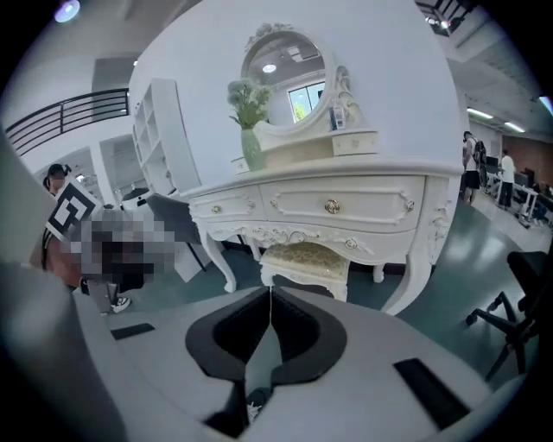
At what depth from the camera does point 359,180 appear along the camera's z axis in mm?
221

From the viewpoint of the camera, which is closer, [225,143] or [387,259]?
[387,259]

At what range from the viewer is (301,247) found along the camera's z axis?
21.02 inches

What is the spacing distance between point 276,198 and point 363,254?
10.47 inches

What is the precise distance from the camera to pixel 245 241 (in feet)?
3.974

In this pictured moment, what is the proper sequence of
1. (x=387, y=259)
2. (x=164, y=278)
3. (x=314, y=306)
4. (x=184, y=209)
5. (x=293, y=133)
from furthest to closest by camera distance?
(x=164, y=278) > (x=184, y=209) > (x=293, y=133) > (x=387, y=259) > (x=314, y=306)

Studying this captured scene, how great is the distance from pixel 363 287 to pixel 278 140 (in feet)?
3.341

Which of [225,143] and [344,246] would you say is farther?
[225,143]

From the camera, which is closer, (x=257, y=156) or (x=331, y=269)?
(x=257, y=156)

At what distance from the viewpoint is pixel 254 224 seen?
44.3 centimetres

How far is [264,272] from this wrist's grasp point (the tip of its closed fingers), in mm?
507

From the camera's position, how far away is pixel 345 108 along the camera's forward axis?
1.370ft

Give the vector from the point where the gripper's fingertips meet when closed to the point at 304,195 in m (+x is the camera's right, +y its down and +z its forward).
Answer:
(0.075, -0.115, 0.200)

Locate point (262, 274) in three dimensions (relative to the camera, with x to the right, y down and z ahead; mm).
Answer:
(-66, 256, 594)

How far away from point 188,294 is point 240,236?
27.27 inches

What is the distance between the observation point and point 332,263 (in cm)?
43.0

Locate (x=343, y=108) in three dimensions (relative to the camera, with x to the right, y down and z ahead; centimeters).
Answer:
(26.4, -44.4, 38.5)

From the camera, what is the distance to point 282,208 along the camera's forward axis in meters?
0.362

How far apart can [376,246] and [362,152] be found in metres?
0.356

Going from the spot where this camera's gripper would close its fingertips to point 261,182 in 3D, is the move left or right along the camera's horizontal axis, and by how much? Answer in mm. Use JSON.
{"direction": "left", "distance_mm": 34}

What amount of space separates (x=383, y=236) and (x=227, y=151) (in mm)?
961

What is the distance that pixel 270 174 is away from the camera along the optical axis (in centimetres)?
31.4

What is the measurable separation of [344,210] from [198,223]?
670mm

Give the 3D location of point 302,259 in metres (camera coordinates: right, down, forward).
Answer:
(0.101, 0.146, 0.482)

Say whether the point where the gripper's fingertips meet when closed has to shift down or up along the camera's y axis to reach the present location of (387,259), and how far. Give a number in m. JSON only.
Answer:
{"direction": "down", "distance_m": 0.042}

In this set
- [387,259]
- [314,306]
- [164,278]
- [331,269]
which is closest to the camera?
[314,306]

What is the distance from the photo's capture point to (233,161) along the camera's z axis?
67.8 cm
